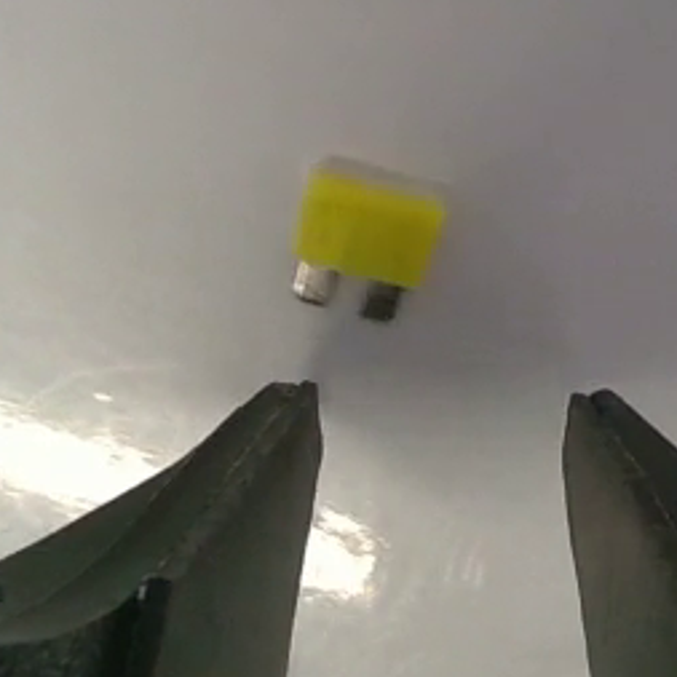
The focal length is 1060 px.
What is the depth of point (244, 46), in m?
0.139
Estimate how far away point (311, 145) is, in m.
0.144
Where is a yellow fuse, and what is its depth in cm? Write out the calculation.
Pixel: (373, 220)
Edges: (301, 223), (430, 260)
Apparent size = sqrt((430 - 301)^2 + (260 - 223)^2) = 134 px
Real size: about 1.9 cm
Distance = focal length * real size / apparent size = 1060 * 1.9 / 134 = 15.0 cm
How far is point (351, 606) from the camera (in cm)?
16.9
